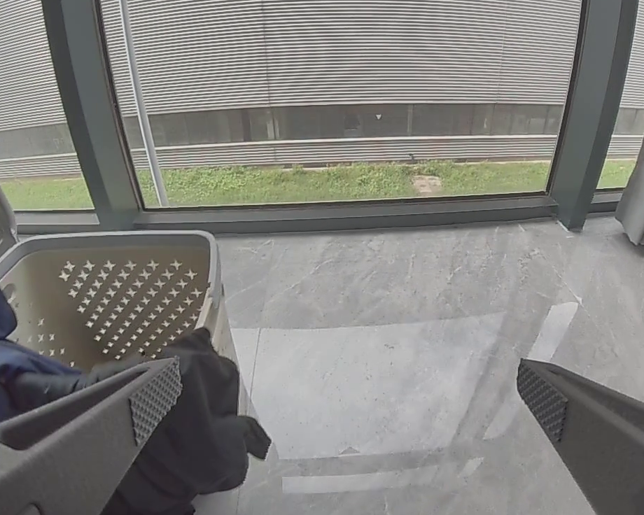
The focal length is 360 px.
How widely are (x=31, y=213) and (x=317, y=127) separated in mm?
1126

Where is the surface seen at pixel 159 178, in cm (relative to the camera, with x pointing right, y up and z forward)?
(-52.9, 24.2, 111.2)

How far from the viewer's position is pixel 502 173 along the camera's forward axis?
113.0cm

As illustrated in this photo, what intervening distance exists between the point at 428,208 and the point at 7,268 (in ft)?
3.562

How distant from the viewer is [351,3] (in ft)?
2.612

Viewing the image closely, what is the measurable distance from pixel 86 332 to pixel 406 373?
2.076 ft

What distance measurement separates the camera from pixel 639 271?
0.883m

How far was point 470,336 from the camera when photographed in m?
0.797

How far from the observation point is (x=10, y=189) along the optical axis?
111.4cm

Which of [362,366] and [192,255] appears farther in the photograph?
[362,366]

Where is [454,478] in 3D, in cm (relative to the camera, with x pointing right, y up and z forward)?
(21.4, -38.1, 56.4)

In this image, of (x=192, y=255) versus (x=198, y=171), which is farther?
(x=198, y=171)

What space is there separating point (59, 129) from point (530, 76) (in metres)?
1.500

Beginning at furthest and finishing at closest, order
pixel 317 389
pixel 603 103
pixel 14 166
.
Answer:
pixel 14 166 → pixel 603 103 → pixel 317 389

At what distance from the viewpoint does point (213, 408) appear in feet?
1.201

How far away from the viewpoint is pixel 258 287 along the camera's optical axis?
953 millimetres

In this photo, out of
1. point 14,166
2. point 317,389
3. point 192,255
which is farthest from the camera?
point 14,166

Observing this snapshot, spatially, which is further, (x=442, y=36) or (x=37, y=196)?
(x=37, y=196)

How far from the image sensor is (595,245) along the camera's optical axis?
99.7 centimetres

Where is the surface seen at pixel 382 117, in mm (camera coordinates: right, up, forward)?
(177, 407, 1002)

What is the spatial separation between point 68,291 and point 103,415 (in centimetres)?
65.0

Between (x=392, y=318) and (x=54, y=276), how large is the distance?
0.698m

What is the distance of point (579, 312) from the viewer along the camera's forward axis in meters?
0.806
